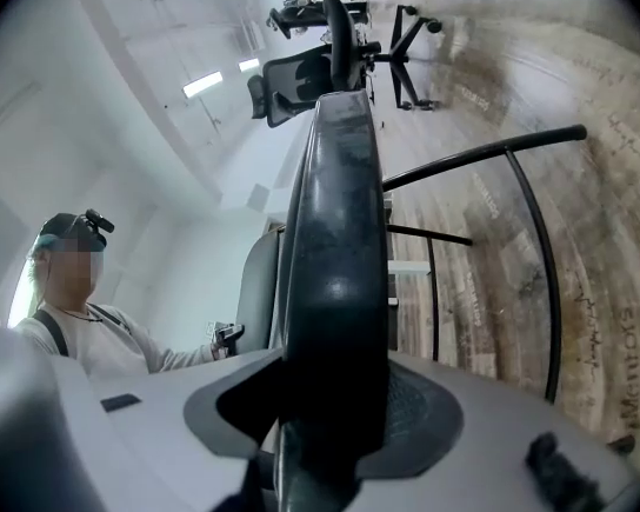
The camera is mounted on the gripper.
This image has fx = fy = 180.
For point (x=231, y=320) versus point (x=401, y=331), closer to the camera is point (x=401, y=331).
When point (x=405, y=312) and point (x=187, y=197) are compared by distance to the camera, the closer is point (x=405, y=312).
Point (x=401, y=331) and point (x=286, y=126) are 14.6ft apart.
